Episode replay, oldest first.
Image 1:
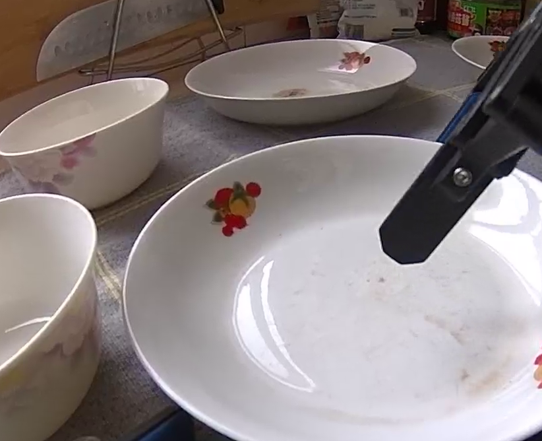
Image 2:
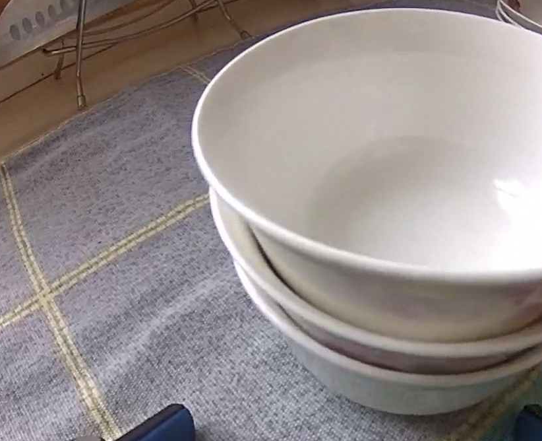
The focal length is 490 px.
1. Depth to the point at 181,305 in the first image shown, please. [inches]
6.8 inches
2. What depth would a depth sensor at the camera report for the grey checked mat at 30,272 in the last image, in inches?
8.4 inches
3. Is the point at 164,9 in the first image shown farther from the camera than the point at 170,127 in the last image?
Yep
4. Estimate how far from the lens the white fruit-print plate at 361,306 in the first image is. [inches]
7.1 inches
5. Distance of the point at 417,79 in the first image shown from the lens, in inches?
16.7 inches
